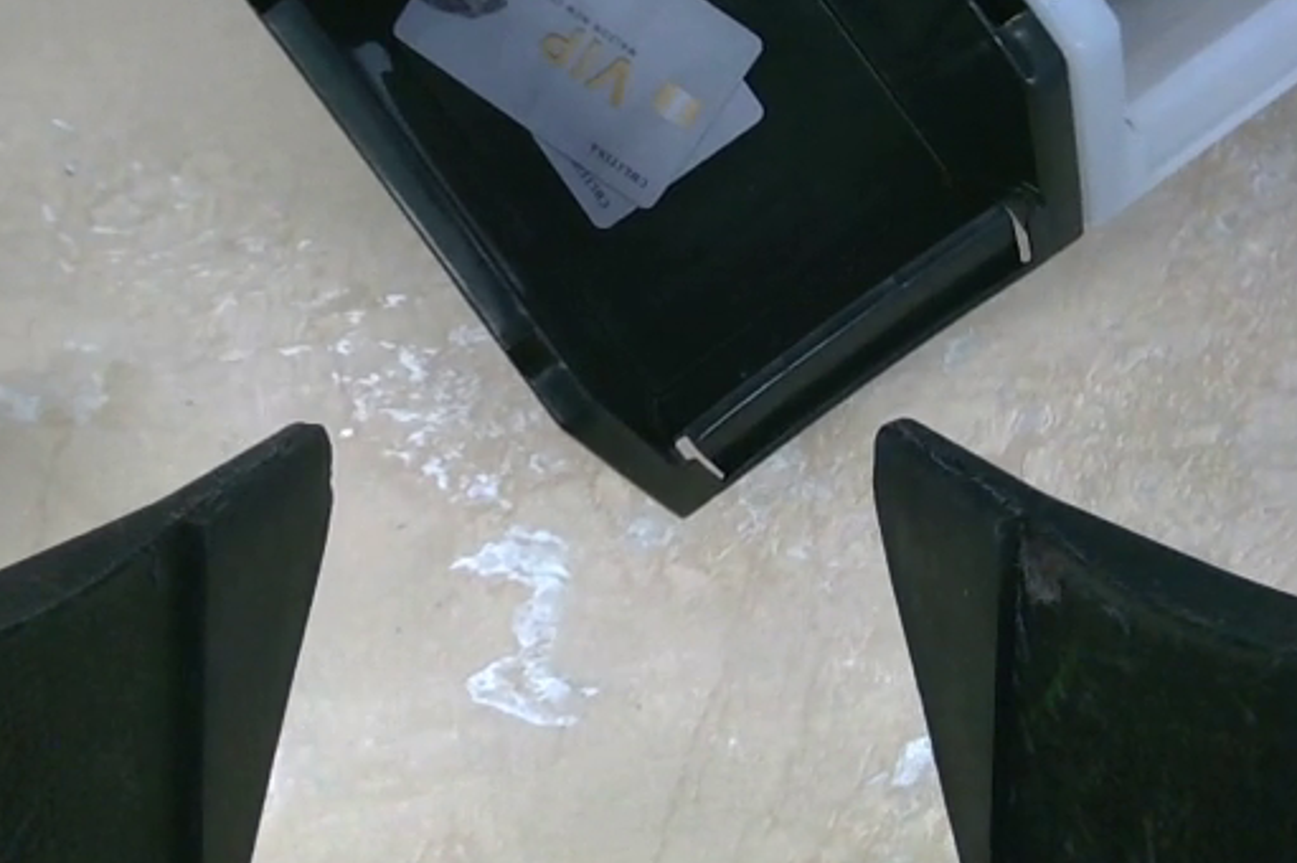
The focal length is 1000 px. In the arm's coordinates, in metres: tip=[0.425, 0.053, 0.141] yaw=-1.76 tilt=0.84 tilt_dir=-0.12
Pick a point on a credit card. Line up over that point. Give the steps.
Credit card: at (534, 11)
Going straight down, the gripper lands at: (630, 387)
Error right in the image ≈ -0.028 m
Error up in the image ≈ 0.097 m
Image right, in the arm's axes = (cos(yaw), sin(yaw)) = (cos(-1.76), sin(-1.76)) = (-0.188, -0.982)
Image up, in the arm's axes = (-sin(yaw), cos(yaw)) = (0.982, -0.188)
Move = error right * image right + error up * image up = -0.028 * (-0.188, -0.982) + 0.097 * (0.982, -0.188) = (0.101, 0.009) m
New position = tip + move = (0.425, 0.053) + (0.101, 0.009) = (0.526, 0.062) m
Distance to move = sqrt(0.101^2 + 0.009^2) = 0.101 m
Lined up before moving (within 0.02 m)? 0.101 >= 0.02, so no
